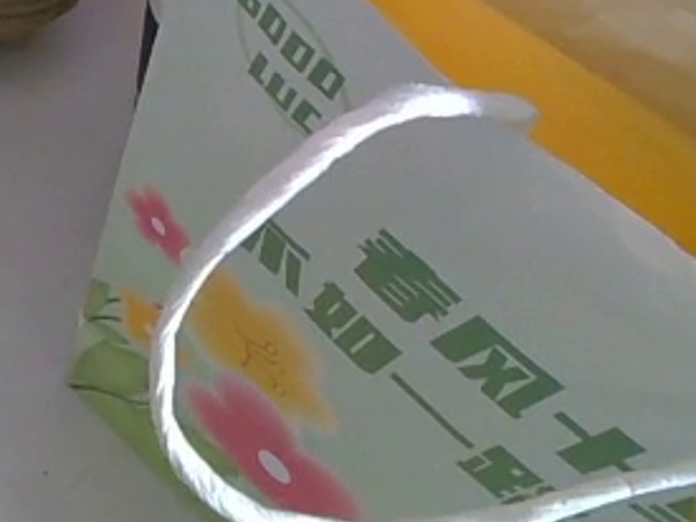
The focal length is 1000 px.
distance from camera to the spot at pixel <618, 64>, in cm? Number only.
28.0

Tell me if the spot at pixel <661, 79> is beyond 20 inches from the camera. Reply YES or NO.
NO

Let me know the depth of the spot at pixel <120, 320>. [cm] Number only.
30.9

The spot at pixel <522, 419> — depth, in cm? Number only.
20.2

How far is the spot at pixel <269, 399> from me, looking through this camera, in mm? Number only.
269

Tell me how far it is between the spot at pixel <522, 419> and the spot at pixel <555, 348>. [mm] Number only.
24

